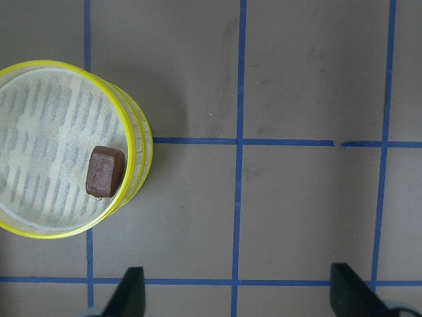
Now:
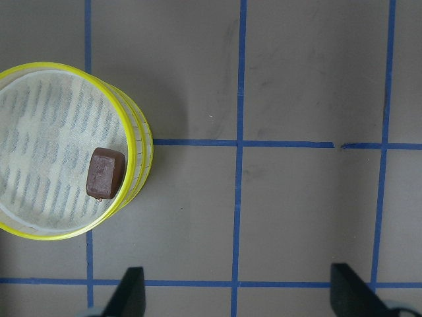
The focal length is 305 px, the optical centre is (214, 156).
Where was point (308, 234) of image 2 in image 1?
[308, 233]
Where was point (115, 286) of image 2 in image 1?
[115, 285]
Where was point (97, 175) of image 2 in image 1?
[97, 173]
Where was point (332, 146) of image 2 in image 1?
[332, 144]
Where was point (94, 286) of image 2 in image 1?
[94, 285]
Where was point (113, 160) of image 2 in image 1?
[112, 158]
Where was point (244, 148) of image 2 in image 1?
[244, 146]
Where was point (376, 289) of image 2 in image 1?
[376, 288]
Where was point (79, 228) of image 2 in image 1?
[79, 226]
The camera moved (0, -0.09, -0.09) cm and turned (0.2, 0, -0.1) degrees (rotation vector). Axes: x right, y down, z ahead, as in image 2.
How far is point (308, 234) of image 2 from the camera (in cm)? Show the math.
In image 1: (308, 233)
Lens distortion: small
With the camera's turn undone = (308, 233) rotated by (-0.2, 0, 0.1) degrees = (308, 234)
Shift in x = 308 - 308 = 0 px, too small to triangulate
Depth: about 50.9 cm
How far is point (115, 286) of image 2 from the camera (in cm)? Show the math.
In image 1: (115, 285)
Lens distortion: small
With the camera's turn undone = (115, 285) rotated by (-0.2, 0, 0.1) degrees = (115, 286)
Shift in x = 115 - 115 = 0 px, too small to triangulate
Depth: about 51.4 cm
